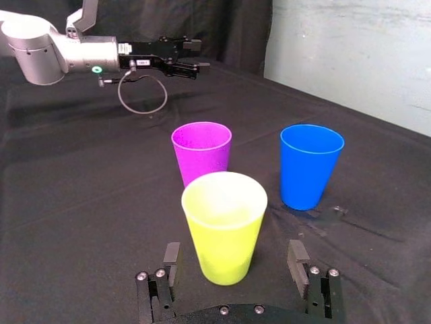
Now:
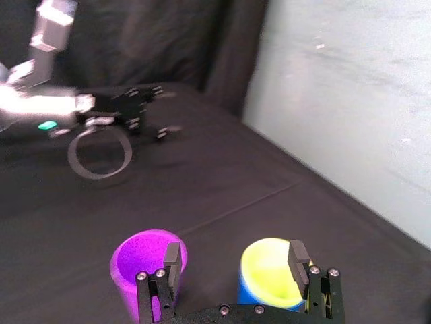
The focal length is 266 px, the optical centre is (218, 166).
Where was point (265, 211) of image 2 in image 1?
hidden
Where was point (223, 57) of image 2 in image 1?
[238, 26]
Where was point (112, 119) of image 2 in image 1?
[148, 61]
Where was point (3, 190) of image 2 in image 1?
[65, 135]
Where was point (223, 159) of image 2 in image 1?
[249, 102]
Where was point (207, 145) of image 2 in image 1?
[232, 95]
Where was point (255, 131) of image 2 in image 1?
[276, 82]
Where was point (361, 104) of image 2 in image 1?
[379, 44]
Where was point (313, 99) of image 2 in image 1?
[330, 52]
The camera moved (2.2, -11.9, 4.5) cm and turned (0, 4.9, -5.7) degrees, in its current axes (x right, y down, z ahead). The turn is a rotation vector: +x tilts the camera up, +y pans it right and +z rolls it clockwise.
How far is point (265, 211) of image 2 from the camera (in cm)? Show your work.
Same point in image 1: hidden, so can't triangulate
Depth: about 42.7 cm
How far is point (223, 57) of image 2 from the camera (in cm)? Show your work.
Same point in image 1: (238, 26)
Lens distortion: small
Corrected for the turn = (238, 26) rotated by (0, -4.9, 5.7) degrees = (229, 28)
Disparity in y = 28 - 57 = -29 px
Pixels from centre = 28 - 166 = -138 px
Depth = (focal length * move down - pixels from centre * move ahead) / disparity = (266 * (-11.9) - (-138) * 4.5) / (-29) = (-3165.4 - (-621)) / (-29) = -2544.4 / (-29) = 87.7 cm
